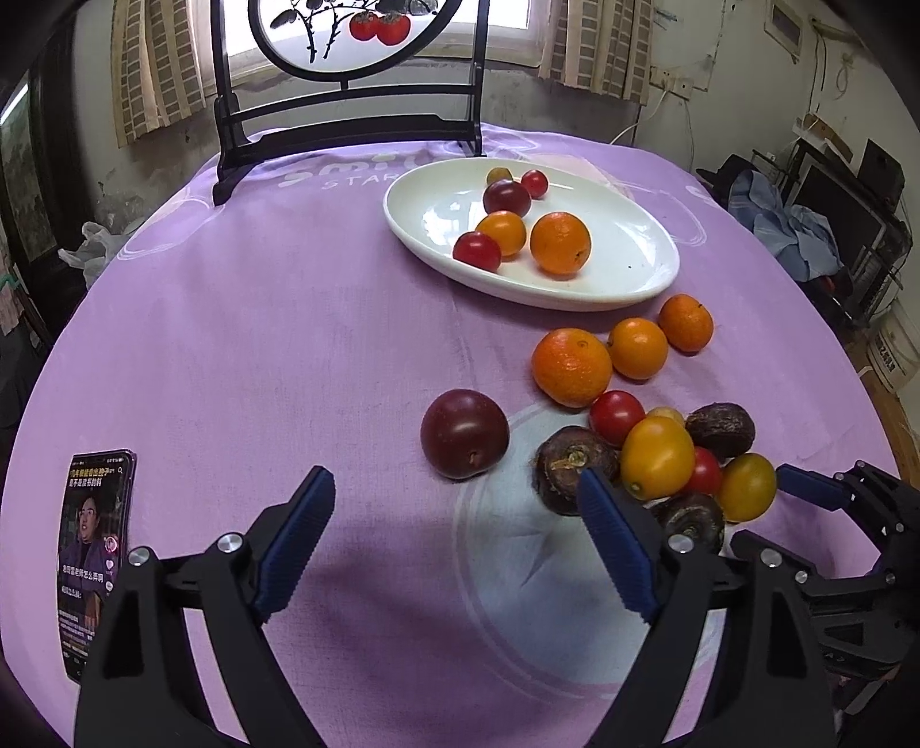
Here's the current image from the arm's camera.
What does the deep maroon plum at <464, 431> measure across (centimeters)?
3.8 cm

How much distance separates the camera from the deep maroon plum at <464, 431> (centimeters)?
14.2 cm

